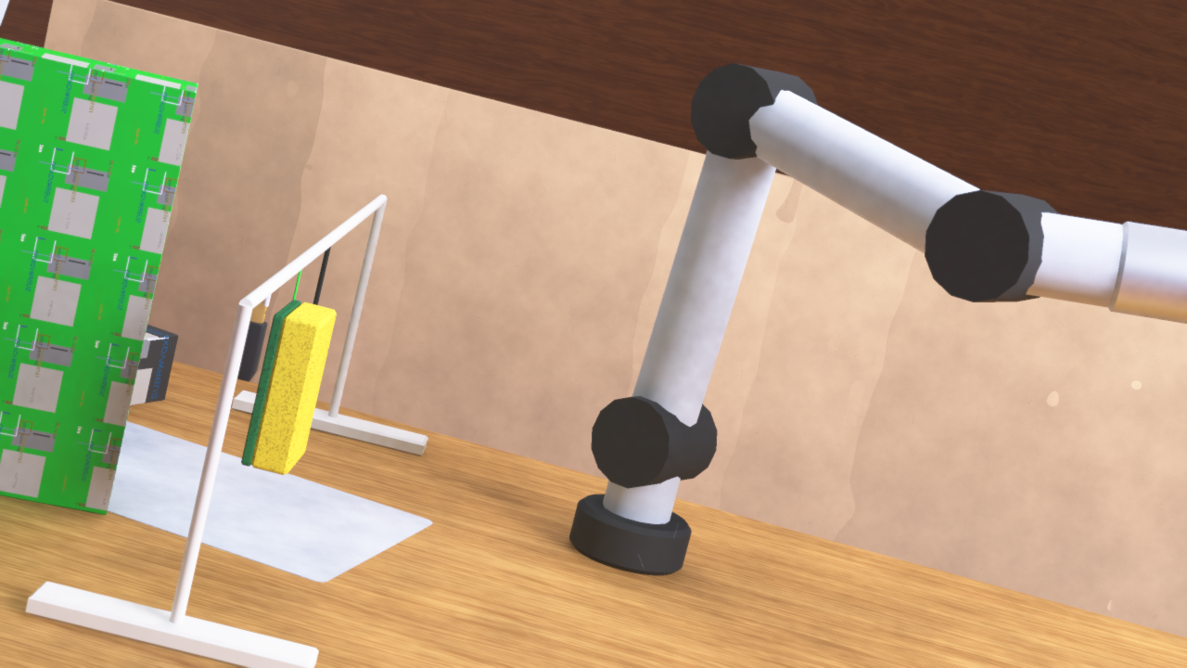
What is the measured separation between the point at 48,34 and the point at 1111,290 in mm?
1182

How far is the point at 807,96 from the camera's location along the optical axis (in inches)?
59.28

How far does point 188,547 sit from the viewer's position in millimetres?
1156

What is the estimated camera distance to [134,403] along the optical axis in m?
1.642

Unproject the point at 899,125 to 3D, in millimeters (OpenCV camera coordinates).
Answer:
(805, -548, 5493)

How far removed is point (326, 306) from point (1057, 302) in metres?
0.700

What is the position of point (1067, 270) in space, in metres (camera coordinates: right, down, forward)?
(0.284, -0.038, 1.249)

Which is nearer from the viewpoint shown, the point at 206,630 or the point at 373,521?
the point at 206,630

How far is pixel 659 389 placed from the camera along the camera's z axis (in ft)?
4.984

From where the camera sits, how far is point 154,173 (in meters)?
1.315

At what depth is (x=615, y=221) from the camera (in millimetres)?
1990

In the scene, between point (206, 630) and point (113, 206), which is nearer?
point (206, 630)

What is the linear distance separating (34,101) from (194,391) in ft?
1.579

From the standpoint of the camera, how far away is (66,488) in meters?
1.349

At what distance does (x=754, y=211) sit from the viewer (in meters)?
1.498

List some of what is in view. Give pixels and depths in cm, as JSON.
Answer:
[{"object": "plug", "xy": [253, 343], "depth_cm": 120.7}]

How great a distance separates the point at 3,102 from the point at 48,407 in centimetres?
19.6

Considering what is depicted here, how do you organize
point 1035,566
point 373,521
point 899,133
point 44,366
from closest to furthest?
point 44,366, point 373,521, point 1035,566, point 899,133
